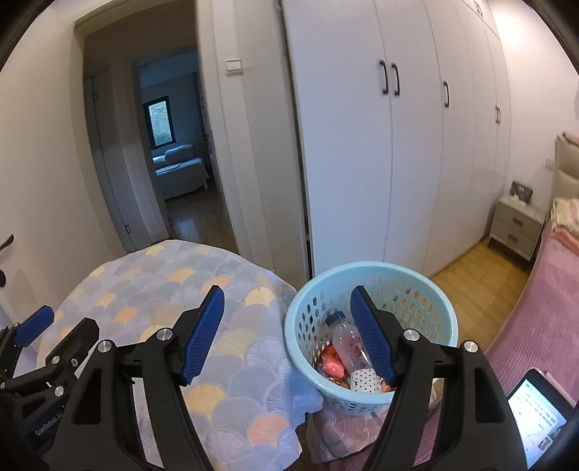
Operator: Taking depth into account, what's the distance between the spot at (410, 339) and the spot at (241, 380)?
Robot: 233 mm
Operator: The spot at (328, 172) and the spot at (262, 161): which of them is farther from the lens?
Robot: the spot at (262, 161)
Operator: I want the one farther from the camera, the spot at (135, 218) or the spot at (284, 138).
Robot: the spot at (135, 218)
